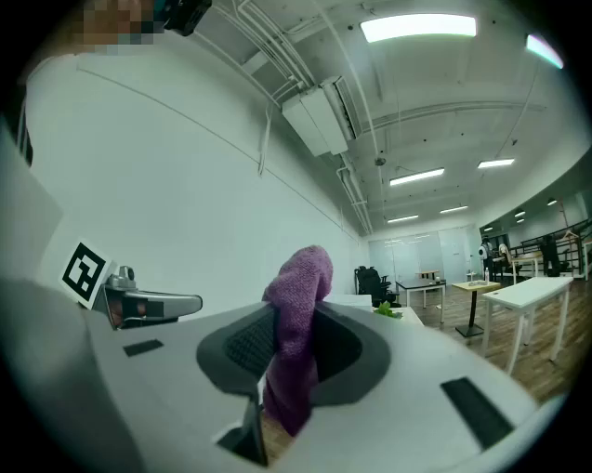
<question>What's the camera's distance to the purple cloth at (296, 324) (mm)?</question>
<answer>84</answer>
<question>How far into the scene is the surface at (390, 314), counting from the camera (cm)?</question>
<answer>70.6</answer>
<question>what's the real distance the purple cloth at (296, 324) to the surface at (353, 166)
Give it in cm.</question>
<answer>296.0</answer>
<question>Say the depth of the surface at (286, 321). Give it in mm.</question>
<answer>85</answer>
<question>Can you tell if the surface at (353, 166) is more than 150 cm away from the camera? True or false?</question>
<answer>True.</answer>
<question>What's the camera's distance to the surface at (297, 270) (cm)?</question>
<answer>9.7</answer>
